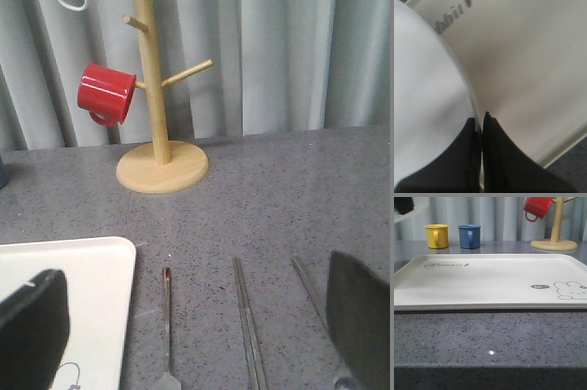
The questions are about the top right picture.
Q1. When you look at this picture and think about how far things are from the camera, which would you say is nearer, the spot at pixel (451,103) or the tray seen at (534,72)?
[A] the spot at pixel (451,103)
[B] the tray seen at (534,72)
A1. A

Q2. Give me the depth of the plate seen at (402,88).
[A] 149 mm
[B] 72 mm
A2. A

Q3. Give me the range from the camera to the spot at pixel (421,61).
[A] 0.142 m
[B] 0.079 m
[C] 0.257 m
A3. A

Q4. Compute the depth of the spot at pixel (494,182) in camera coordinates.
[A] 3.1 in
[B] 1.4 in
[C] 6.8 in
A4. A

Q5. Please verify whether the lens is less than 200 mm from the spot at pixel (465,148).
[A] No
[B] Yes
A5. B

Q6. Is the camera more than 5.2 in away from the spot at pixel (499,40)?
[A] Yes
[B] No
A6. A

